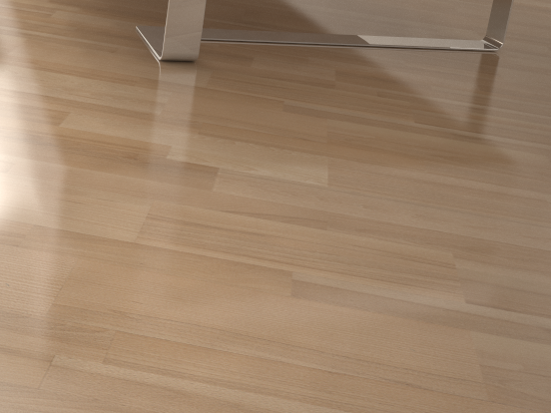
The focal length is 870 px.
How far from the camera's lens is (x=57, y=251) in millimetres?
833

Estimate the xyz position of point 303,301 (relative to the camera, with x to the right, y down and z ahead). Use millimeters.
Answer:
(25, 83, 828)

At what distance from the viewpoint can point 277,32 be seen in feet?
5.41

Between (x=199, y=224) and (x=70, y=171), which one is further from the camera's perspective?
(x=70, y=171)

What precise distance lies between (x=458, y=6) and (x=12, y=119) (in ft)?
4.53

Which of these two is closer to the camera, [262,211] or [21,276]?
[21,276]

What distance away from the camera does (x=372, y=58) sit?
1601mm

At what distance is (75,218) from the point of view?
894mm

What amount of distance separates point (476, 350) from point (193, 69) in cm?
73

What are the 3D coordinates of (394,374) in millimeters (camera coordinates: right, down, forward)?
(95, 131, 755)

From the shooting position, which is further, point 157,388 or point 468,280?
point 468,280

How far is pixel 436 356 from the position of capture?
787 mm

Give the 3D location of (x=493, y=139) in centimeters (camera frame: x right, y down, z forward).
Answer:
(32, -10, 130)

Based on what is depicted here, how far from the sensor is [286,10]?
185 centimetres

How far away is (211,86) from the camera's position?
1321 mm

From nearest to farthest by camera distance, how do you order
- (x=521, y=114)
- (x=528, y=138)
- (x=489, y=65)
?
1. (x=528, y=138)
2. (x=521, y=114)
3. (x=489, y=65)

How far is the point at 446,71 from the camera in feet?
5.24

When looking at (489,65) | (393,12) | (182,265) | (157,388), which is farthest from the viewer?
(393,12)

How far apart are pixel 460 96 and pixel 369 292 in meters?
0.70

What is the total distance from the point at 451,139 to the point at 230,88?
335 mm

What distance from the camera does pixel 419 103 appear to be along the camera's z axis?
140 cm

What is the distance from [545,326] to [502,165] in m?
0.39

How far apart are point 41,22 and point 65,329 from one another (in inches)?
35.3
